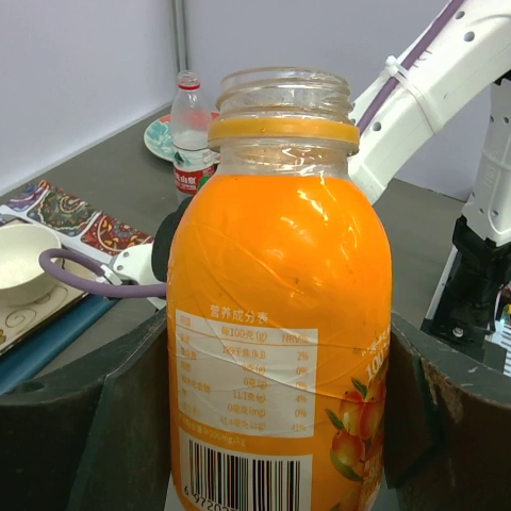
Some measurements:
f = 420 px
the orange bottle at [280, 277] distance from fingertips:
0.06m
